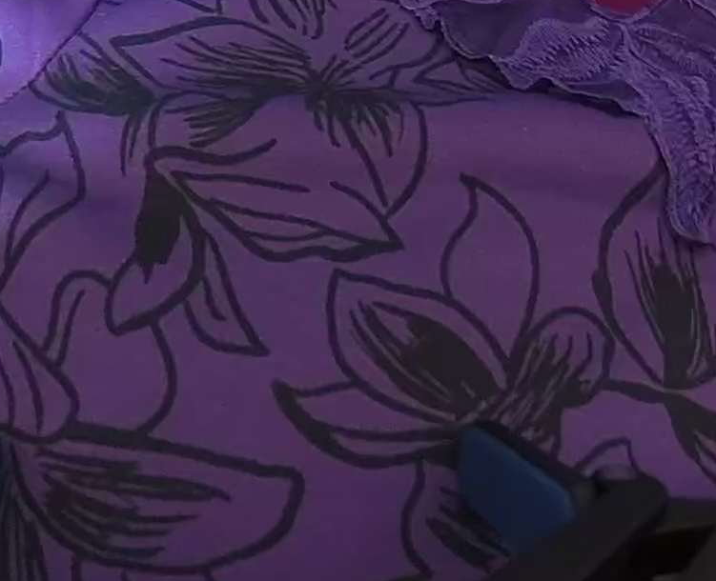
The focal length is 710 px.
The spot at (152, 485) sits 14.1 cm from the camera.
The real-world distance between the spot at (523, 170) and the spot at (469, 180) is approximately 1.7 cm.
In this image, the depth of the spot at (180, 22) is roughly 20.5 cm.
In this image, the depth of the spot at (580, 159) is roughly 19.3 cm.
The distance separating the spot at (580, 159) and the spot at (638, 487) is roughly 12.1 cm.
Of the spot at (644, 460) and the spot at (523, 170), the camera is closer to the spot at (644, 460).
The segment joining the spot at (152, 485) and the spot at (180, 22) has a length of 14.1 cm.
